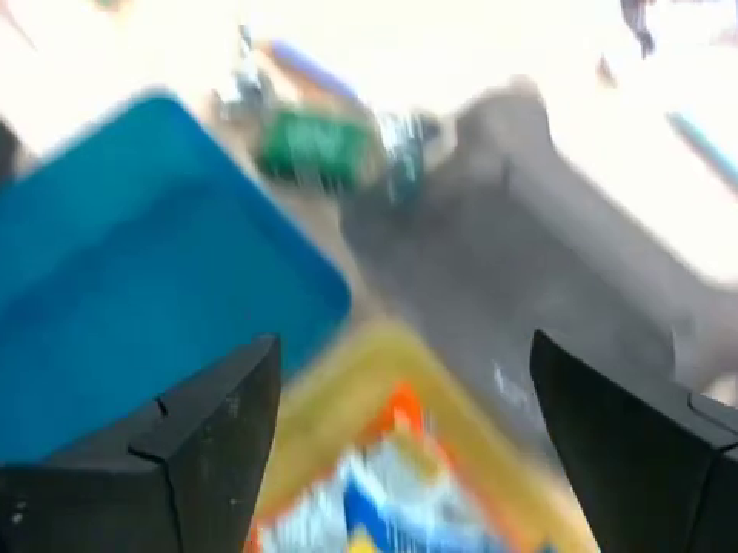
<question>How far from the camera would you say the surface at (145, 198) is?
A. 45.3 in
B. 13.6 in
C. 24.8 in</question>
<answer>B. 13.6 in</answer>
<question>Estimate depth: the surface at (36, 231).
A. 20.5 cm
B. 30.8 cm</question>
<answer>B. 30.8 cm</answer>
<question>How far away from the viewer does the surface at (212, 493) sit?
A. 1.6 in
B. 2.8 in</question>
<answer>B. 2.8 in</answer>
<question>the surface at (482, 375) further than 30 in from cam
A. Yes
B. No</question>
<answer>B. No</answer>
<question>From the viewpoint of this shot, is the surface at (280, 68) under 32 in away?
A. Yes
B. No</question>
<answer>A. Yes</answer>
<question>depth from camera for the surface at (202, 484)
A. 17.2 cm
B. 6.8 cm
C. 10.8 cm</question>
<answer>B. 6.8 cm</answer>
